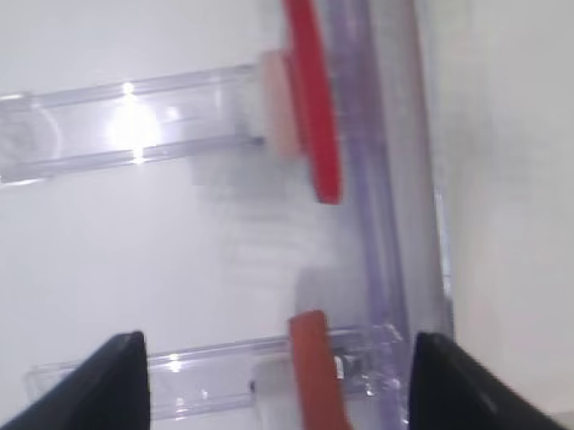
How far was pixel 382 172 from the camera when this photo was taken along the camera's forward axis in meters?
0.274

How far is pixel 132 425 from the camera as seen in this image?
106mm

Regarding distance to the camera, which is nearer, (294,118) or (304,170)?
(294,118)

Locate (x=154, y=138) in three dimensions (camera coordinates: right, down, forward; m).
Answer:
(-0.058, -0.034, 0.263)

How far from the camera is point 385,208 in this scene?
0.913ft

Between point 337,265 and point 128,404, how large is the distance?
0.189 meters

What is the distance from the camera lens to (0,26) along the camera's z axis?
0.247 metres

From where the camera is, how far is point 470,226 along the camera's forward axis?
0.284 meters

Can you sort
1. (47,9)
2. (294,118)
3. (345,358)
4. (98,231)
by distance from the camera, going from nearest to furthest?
(294,118), (47,9), (98,231), (345,358)

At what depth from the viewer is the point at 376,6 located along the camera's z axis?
0.255 meters

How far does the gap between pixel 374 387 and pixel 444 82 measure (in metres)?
0.150

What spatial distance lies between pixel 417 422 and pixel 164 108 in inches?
7.32

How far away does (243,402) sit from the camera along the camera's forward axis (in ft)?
0.978

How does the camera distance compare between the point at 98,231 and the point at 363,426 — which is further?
the point at 363,426

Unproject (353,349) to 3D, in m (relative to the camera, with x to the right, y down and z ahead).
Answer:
(0.033, 0.066, 0.297)

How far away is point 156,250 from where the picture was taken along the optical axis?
10.90 inches

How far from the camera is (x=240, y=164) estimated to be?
0.269 m

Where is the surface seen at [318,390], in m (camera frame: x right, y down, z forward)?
(0.011, 0.060, 0.206)

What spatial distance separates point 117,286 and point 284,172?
0.095m

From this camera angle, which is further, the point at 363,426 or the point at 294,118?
the point at 363,426

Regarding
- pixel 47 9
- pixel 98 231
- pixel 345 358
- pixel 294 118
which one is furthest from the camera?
pixel 345 358

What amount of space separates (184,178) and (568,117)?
173 mm

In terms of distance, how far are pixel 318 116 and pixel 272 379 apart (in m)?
0.129
